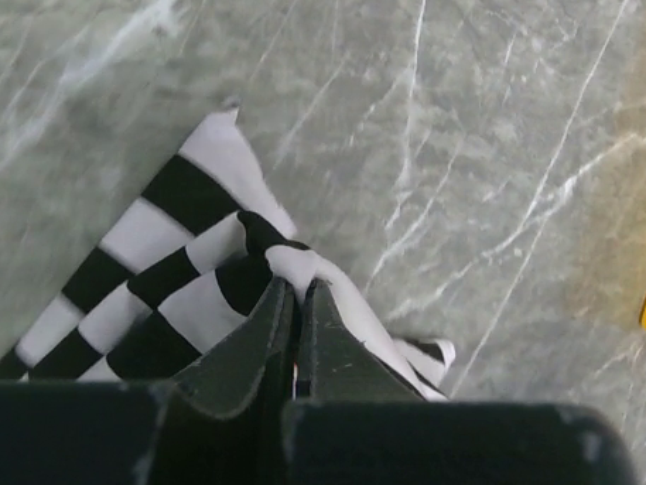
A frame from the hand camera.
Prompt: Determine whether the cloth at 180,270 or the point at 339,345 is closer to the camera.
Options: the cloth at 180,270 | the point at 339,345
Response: the point at 339,345

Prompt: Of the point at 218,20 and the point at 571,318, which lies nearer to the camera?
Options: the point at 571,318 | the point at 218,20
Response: the point at 218,20

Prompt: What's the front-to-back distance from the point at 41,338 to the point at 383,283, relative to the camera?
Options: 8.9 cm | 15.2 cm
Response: 8.9 cm

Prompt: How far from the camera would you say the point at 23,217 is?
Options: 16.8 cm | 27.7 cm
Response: 16.8 cm

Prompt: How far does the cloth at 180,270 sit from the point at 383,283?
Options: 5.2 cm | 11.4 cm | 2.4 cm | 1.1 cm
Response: 11.4 cm

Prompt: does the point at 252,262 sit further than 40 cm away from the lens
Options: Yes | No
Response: No

